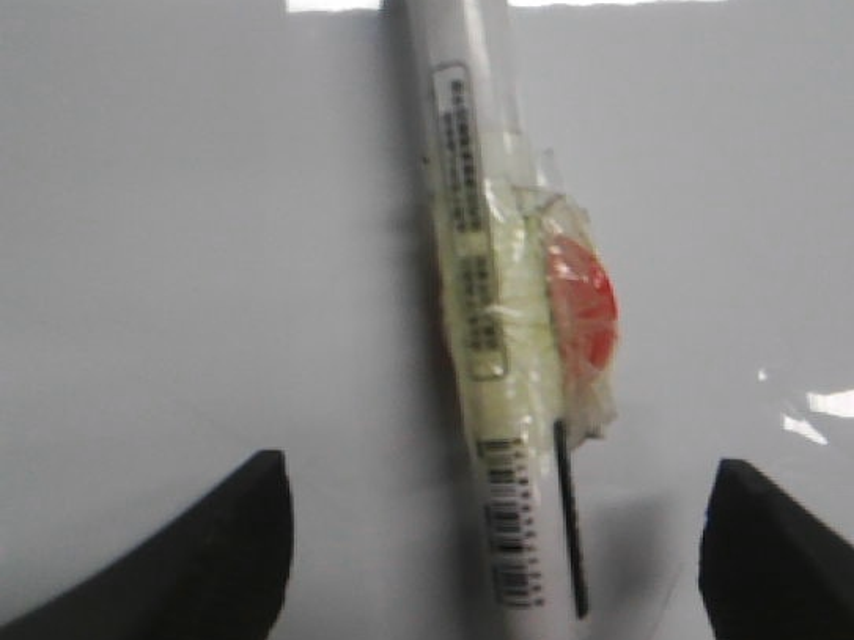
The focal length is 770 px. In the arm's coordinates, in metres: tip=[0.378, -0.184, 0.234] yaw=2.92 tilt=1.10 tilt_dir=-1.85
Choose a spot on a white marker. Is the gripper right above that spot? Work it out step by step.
White marker: pixel (486, 338)
Going straight down, the gripper lands at: (501, 509)
Gap right in the picture ≈ -0.005 m
Gap up in the picture ≈ 0.016 m
Picture right, in the arm's axes = (cos(yaw), sin(yaw)) = (cos(2.92), sin(2.92)) = (-0.976, 0.220)
Picture up, in the arm's axes = (-sin(yaw), cos(yaw)) = (-0.220, -0.976)
Move = gap right · picture right + gap up · picture up = -0.005 · (-0.976, 0.220) + 0.016 · (-0.220, -0.976) = (0.001, -0.017) m
Target = tip + move = (0.378, -0.184) + (0.001, -0.017) = (0.379, -0.201) m
Length of the move = √(0.001² + (-0.017)²) = 0.017 m
Lined up (within 0.02 m)? 0.017 < 0.02, so yes
